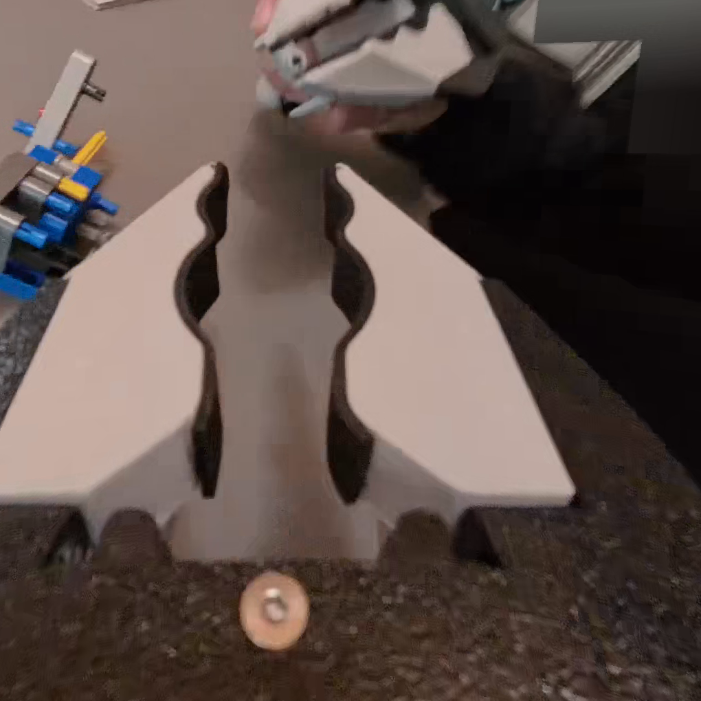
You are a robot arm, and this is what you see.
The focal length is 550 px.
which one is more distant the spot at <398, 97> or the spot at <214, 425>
the spot at <398, 97>
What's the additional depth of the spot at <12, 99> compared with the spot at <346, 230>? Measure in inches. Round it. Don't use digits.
four inches
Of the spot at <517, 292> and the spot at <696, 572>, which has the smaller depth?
the spot at <696, 572>
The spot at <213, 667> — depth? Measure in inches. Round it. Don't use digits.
two inches
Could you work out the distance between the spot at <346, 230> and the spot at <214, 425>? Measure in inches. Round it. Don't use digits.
two inches
